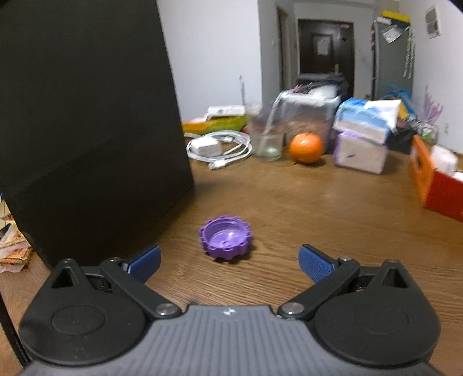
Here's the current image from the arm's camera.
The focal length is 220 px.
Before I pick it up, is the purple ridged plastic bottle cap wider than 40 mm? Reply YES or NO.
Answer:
YES.
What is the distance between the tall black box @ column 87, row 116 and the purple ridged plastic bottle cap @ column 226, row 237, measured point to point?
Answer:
187 mm.
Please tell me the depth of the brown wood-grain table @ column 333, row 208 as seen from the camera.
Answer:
273 mm.
